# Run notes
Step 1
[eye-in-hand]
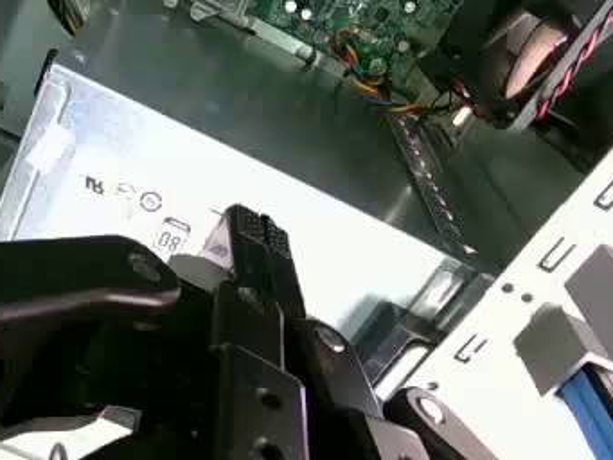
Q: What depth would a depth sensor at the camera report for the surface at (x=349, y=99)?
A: Along the camera's viewing axis, the surface at (x=349, y=99) is 12.6 inches out.
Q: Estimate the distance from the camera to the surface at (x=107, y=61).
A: The surface at (x=107, y=61) lies at roughly 8.2 inches from the camera.
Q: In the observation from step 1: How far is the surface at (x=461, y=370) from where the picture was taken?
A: Along the camera's viewing axis, the surface at (x=461, y=370) is 8.9 inches out.
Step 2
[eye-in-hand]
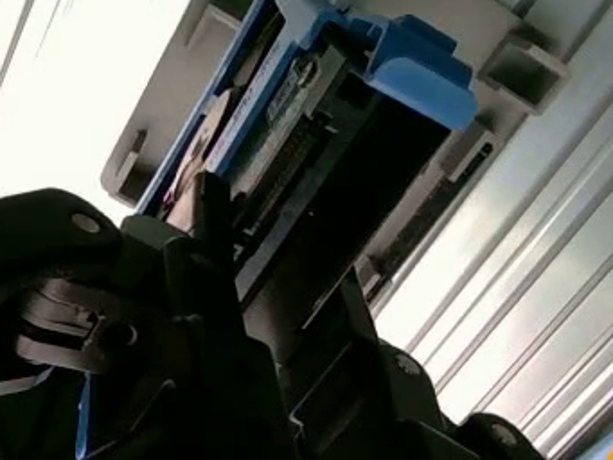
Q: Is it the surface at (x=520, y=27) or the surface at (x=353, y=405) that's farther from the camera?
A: Seen from the camera, of the surface at (x=520, y=27) and the surface at (x=353, y=405) the further one is the surface at (x=520, y=27).
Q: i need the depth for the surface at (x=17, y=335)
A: In camera coordinates, the surface at (x=17, y=335) has a depth of 3.9 inches.
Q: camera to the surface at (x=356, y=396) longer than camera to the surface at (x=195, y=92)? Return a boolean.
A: False
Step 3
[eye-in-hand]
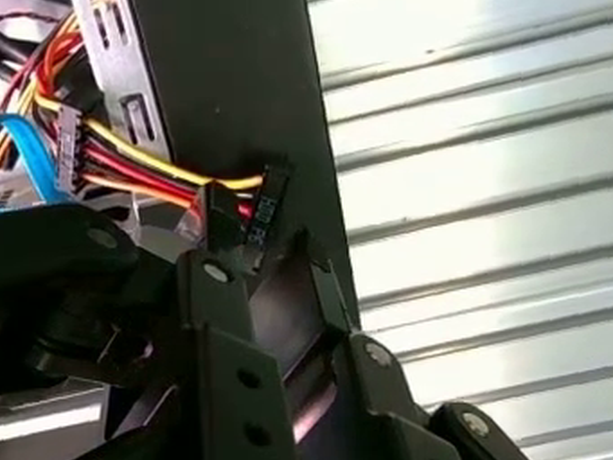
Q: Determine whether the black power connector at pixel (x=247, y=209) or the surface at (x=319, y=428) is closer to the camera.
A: Depth-wise, of the black power connector at pixel (x=247, y=209) and the surface at (x=319, y=428), the nearer is the surface at (x=319, y=428).
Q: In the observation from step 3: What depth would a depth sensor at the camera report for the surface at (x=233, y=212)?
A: Looking through the camera, the surface at (x=233, y=212) is about 6.0 inches away.
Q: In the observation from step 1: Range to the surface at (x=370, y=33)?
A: The estimated depth of the surface at (x=370, y=33) from the camera is 12.9 inches.
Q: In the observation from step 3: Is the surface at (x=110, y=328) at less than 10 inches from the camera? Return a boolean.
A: True
